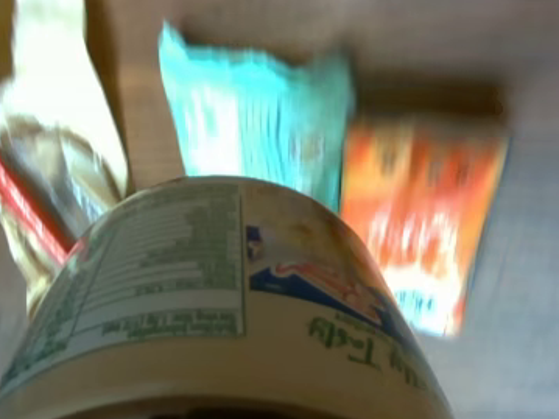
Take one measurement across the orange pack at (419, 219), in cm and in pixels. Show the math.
Real size ≈ 4.7 cm
Opposite edges: (341, 200), (478, 234)
Apparent size = √((478 - 341)² + (234 - 200)²) = 141 px
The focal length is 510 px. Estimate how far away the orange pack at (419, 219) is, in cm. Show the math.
Depth = focal length · real size / apparent size = 510 · 4.7 / 141 = 17.0 cm
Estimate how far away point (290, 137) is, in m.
0.181
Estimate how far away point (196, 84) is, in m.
0.188
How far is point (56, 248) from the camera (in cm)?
26.6
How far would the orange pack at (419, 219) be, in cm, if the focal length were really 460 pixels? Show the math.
Depth = focal length · real size / apparent size = 460 · 4.7 / 141 = 15.3 cm
